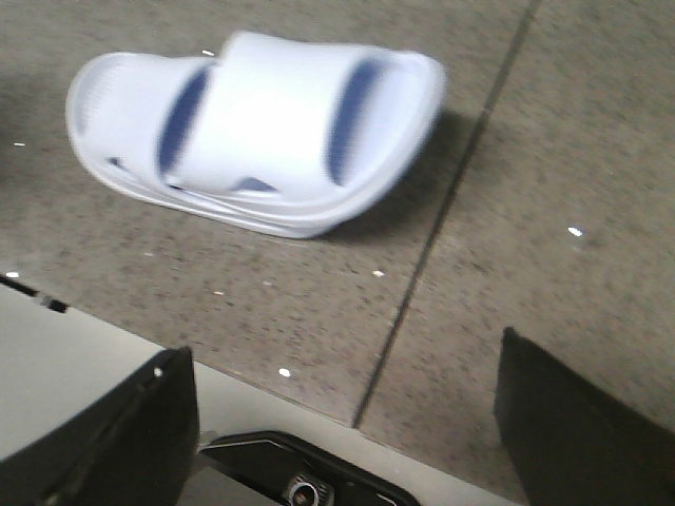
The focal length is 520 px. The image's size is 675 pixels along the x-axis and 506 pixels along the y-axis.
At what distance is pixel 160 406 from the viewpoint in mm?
97

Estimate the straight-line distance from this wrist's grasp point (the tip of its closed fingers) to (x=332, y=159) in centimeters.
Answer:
16.4

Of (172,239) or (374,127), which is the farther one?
(172,239)

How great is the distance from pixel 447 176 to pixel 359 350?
4.80 inches

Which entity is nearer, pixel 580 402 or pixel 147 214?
pixel 580 402

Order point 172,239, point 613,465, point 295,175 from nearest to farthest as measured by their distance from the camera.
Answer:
point 613,465 → point 295,175 → point 172,239

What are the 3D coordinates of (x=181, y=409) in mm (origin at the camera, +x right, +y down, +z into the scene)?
(-31, 34, 106)

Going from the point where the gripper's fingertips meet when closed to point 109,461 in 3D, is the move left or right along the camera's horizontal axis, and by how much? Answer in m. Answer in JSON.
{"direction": "left", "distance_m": 0.036}

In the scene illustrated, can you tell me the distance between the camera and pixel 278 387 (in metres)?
0.302

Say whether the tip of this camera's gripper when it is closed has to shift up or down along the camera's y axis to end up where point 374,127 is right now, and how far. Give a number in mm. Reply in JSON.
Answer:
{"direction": "up", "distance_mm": 90}

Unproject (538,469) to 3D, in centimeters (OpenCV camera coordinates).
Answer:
(3.8, 4.2, 9.6)

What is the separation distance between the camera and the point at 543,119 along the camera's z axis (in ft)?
1.074

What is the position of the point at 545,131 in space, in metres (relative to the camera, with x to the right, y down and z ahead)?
(0.131, -0.068, 0.324)

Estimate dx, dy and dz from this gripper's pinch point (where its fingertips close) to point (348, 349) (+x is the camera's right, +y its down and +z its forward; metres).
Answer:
(0.005, 0.031, 0.185)

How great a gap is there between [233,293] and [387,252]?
101 mm

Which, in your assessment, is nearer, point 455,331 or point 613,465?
point 613,465

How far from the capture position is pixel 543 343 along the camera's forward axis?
279mm

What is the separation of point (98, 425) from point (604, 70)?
1.154 ft

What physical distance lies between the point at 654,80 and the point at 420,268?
0.605 ft

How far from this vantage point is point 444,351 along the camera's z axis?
28.9cm

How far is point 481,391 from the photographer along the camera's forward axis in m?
0.277

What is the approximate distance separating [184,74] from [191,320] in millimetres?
151

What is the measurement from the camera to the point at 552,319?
0.282 metres

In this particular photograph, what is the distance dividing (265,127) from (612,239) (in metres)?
0.200

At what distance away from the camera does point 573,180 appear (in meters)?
0.309

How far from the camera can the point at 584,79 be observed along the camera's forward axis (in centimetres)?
33.1

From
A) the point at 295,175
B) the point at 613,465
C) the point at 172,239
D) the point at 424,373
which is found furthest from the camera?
the point at 172,239
